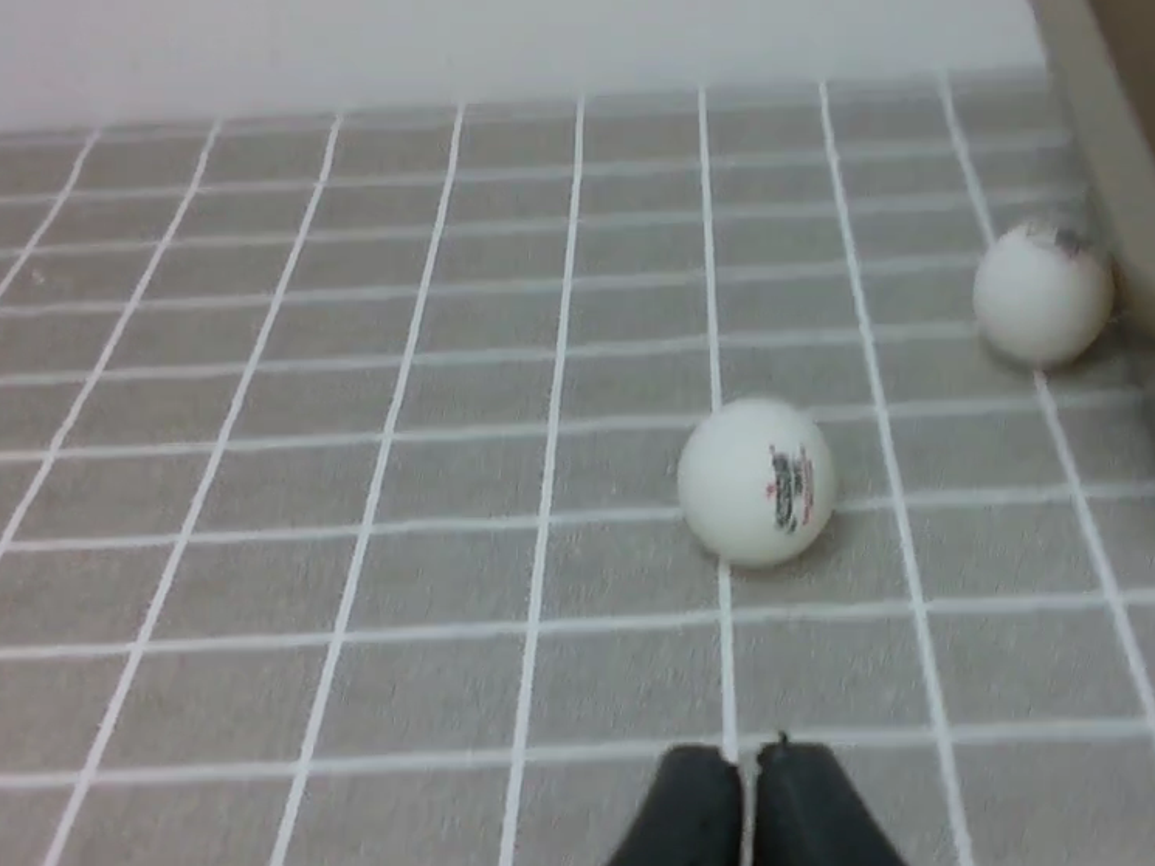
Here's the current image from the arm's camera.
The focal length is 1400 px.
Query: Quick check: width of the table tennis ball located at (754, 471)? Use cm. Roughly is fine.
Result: 4 cm.
